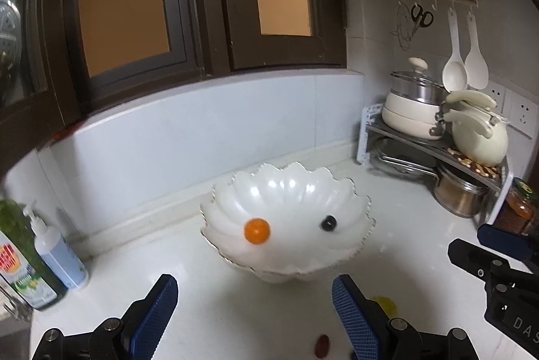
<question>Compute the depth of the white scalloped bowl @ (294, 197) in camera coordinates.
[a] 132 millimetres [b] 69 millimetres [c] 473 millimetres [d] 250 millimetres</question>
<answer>[c]</answer>
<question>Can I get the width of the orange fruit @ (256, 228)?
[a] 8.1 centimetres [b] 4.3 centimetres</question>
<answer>[b]</answer>
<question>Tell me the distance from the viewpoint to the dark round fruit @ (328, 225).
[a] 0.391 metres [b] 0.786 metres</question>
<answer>[a]</answer>
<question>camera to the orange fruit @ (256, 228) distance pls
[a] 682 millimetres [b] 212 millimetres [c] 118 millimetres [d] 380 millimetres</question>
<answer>[d]</answer>
